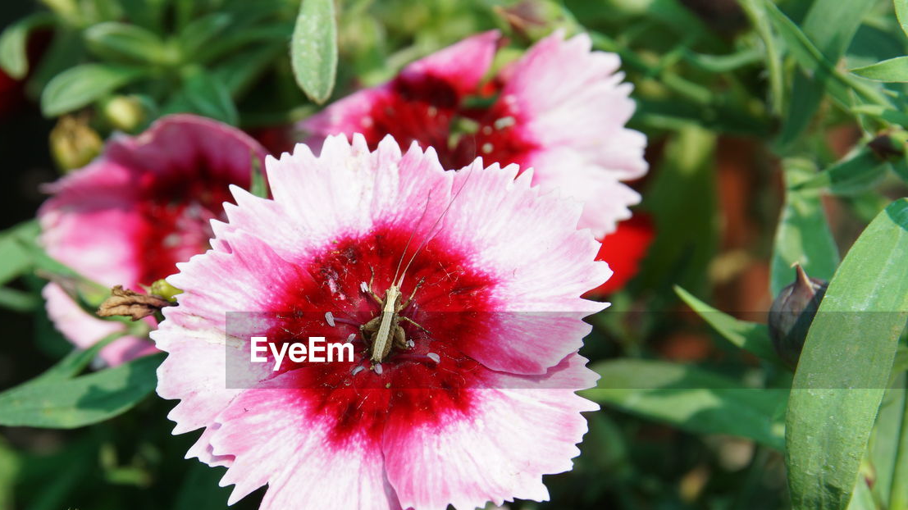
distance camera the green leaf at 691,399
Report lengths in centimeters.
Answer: 14.9
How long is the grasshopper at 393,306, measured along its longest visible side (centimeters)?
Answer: 2.1
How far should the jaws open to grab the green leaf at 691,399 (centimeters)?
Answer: 0.7
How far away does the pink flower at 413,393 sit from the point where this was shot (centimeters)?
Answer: 12.8
